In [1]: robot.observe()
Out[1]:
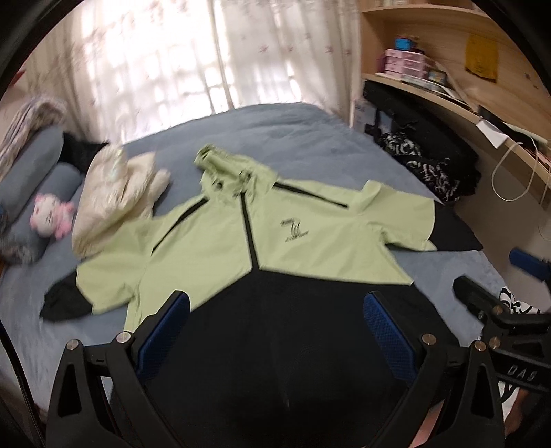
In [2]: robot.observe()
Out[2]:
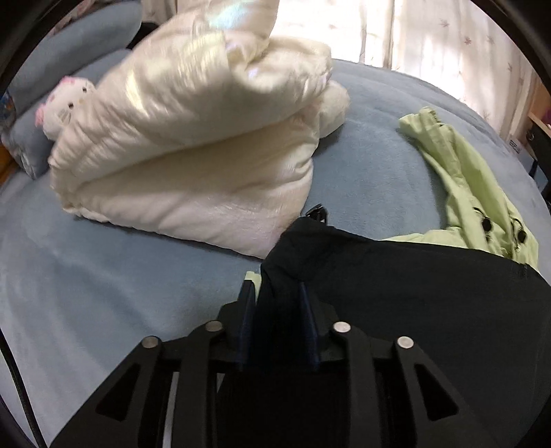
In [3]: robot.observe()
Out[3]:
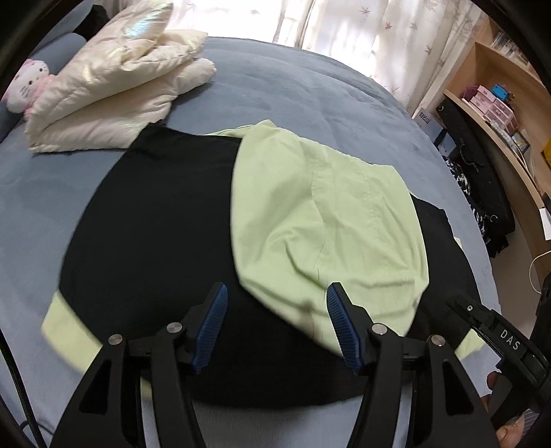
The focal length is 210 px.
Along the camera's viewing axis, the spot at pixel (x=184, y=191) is 0.201 m out.
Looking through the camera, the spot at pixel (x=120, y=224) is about 0.164 m away.
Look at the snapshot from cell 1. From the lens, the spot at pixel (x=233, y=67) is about 1.013 m away.
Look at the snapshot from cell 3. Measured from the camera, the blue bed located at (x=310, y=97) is 0.463 m away.
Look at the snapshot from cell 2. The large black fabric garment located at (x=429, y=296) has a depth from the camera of 0.118 m.
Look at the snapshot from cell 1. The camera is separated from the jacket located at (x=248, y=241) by 0.465 m.
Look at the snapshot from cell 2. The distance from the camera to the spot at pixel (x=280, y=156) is 0.154 m.
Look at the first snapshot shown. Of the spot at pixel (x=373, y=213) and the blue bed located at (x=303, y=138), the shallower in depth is the spot at pixel (x=373, y=213).
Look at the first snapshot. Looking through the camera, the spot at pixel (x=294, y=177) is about 0.614 m away.
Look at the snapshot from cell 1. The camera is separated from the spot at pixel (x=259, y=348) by 0.292 m.
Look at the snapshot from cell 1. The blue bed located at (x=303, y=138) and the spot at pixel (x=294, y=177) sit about 0.295 m from each other.
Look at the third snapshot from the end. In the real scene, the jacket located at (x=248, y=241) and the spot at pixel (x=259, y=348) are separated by 0.237 m, point to point.
